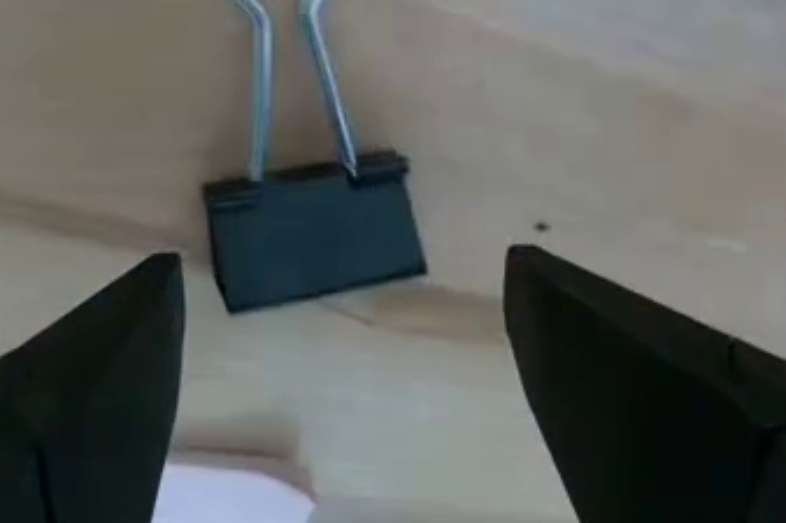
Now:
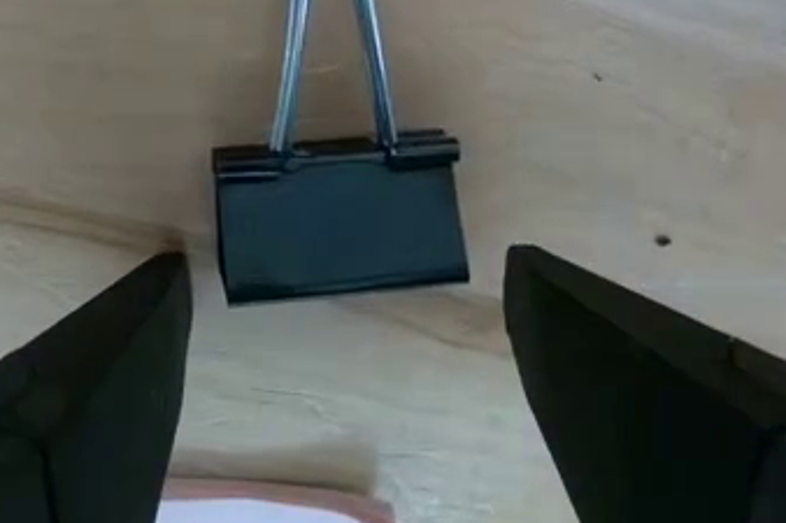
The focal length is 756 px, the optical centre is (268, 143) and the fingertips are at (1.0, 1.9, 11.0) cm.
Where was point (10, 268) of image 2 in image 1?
out of view
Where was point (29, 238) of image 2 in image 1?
out of view
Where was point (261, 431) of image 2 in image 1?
[195, 404]
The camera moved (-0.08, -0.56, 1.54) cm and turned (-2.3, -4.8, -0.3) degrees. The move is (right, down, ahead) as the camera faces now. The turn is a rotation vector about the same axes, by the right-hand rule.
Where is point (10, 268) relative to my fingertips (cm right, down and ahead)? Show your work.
Same point in image 1: out of view, so can't triangulate
Depth by eye ~ 10.5 cm
Right of the camera = (x - centre x) * depth / focal length = (10 - 268) * 10.5 / 756 = -3.6 cm
Down from the camera = (y - centre y) * depth / focal length = (268 - 143) * 10.5 / 756 = 1.7 cm
From the fingertips = (right, down, depth) - fingertips = (-3.6, 1.7, 10.5) - (1.0, 1.9, 11.0) = (-4.6, -0.2, -0.5) cm
Between the fingers? maybe
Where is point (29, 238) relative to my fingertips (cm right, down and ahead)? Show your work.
Same point in image 1: out of view, so can't triangulate
Depth by eye ~ 10.4 cm
Right of the camera = (x - centre x) * depth / focal length = (29 - 268) * 10.4 / 756 = -3.3 cm
Down from the camera = (y - centre y) * depth / focal length = (238 - 143) * 10.4 / 756 = 1.3 cm
From the fingertips = (right, down, depth) - fingertips = (-3.3, 1.3, 10.4) - (1.0, 1.9, 11.0) = (-4.3, -0.6, -0.6) cm
Between the fingers? maybe
